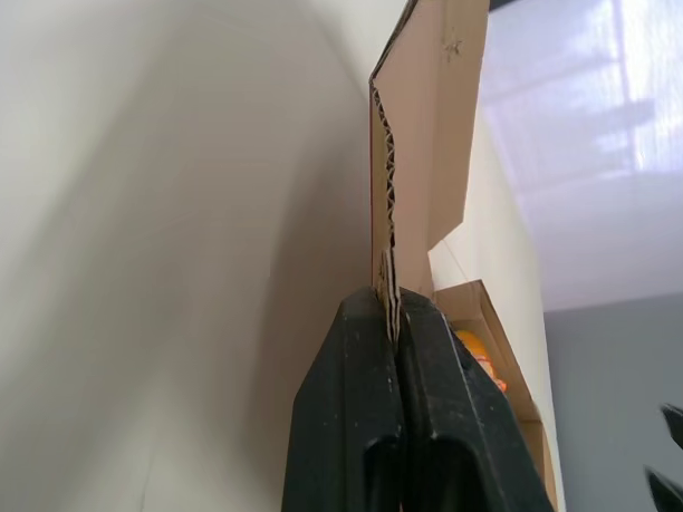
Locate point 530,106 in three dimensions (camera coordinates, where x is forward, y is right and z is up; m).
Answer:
(0.810, 0.350, 0.276)

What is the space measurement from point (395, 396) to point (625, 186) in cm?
98.1

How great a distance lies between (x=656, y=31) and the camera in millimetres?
715

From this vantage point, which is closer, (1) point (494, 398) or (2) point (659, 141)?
(1) point (494, 398)

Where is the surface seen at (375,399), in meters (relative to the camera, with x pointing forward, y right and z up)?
(0.060, 0.005, -0.020)

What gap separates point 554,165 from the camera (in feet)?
2.80

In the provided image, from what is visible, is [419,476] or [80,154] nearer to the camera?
[419,476]

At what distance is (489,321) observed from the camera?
1.087 ft

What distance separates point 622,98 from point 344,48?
73.6cm

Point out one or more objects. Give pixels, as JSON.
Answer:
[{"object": "lid", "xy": [414, 158]}]

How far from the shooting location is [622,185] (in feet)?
2.81

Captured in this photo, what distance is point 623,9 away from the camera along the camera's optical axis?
0.70 m

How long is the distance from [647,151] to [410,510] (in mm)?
984

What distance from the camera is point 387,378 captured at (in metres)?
0.06

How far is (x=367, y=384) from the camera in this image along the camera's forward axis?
0.203ft

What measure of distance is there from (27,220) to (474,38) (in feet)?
0.79

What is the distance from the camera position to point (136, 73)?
0.446 ft

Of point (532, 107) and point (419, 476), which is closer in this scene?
point (419, 476)
